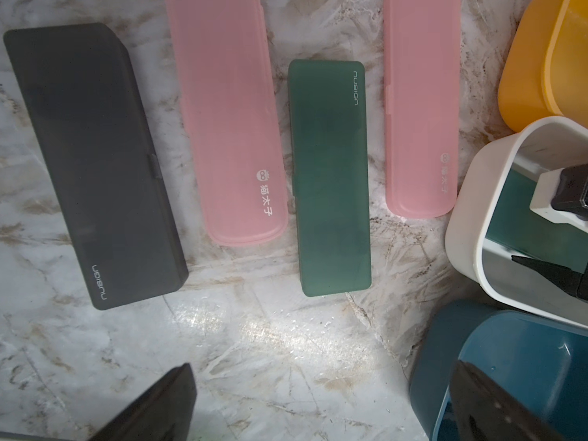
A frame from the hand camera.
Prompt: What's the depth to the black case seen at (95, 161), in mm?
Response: Approximately 218 millimeters.

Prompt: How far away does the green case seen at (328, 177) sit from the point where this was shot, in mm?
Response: Approximately 239 millimeters.

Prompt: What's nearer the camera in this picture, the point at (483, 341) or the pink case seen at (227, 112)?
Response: The pink case seen at (227, 112).

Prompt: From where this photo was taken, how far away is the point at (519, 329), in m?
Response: Approximately 0.298 meters.

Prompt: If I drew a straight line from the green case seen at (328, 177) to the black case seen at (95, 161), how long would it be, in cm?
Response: Approximately 18.0 centimeters.

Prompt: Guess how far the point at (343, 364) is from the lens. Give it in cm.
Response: Approximately 28.2 centimeters.

